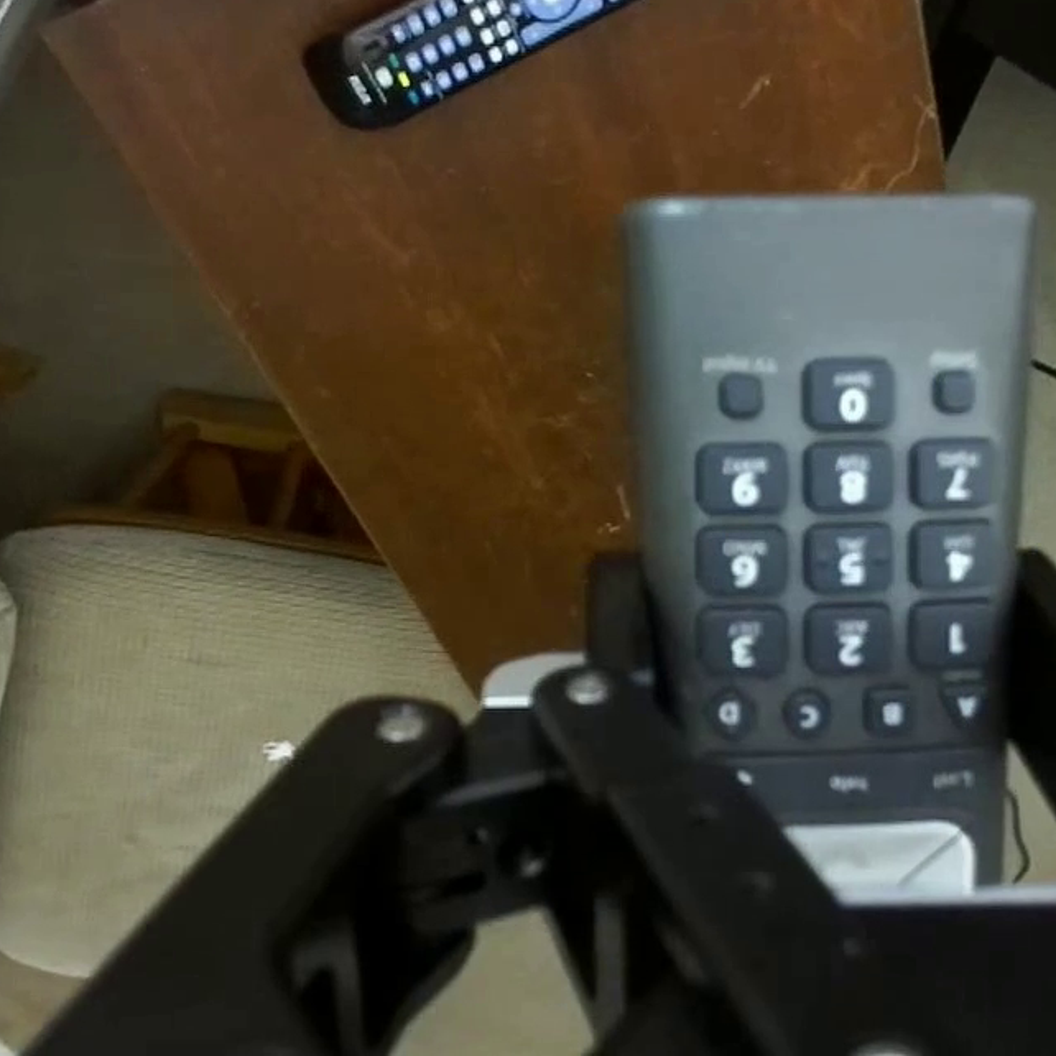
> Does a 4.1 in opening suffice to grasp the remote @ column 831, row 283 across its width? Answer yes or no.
Yes.
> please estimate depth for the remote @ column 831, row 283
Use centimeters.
About 13.7 cm.
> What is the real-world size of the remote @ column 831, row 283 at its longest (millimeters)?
Somewhere around 78 mm.
